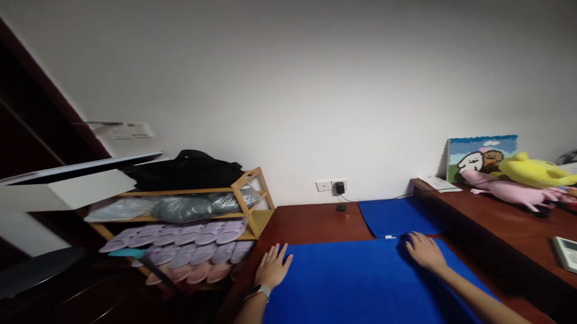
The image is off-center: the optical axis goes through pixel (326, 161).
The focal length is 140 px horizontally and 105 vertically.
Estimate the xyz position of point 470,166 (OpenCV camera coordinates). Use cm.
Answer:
(74.1, 3.6, 74.7)

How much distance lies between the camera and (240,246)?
0.783 meters

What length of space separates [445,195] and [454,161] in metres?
0.244

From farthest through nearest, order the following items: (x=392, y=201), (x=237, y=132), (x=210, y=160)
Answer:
(x=237, y=132), (x=392, y=201), (x=210, y=160)

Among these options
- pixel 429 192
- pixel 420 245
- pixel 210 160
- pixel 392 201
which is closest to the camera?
pixel 420 245

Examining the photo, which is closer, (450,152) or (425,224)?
(425,224)

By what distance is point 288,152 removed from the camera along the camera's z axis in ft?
3.125

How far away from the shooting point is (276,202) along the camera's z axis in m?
0.903

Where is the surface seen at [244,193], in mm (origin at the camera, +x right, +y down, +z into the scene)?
(-381, 197, 664)

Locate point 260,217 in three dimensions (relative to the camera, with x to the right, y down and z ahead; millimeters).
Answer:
(-360, 404, 778)

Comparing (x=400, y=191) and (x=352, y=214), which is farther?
(x=400, y=191)

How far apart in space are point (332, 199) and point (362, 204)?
0.181 m

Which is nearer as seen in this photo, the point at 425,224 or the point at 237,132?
the point at 425,224

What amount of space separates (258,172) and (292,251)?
49.0cm

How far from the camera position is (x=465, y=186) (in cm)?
71.2

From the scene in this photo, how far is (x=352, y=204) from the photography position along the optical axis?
0.854 m

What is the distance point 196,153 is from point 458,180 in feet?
4.135

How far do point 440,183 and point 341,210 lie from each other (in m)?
0.558

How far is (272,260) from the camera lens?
0.515 m

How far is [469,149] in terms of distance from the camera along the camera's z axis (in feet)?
2.372

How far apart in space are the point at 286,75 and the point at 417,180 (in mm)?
1336

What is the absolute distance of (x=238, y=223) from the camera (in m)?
0.728

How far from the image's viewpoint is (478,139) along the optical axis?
28.03 inches
